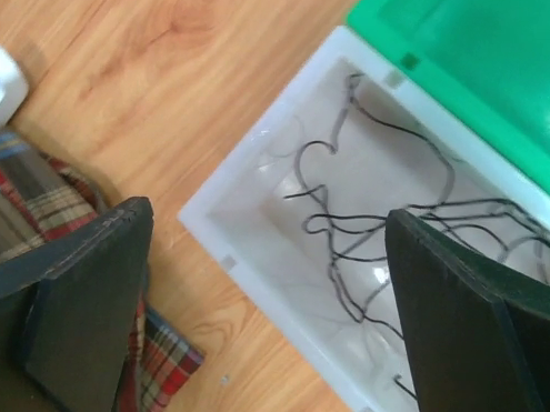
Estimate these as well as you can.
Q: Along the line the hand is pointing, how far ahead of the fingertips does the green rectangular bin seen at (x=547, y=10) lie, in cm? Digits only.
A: 14.3
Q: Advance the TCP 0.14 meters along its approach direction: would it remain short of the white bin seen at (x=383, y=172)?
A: no
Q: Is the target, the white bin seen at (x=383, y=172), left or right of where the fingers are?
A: right
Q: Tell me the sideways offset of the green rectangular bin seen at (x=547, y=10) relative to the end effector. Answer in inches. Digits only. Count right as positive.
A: 5.7
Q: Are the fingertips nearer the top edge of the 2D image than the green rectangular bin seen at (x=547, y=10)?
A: no
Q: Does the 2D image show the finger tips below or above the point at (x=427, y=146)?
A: below
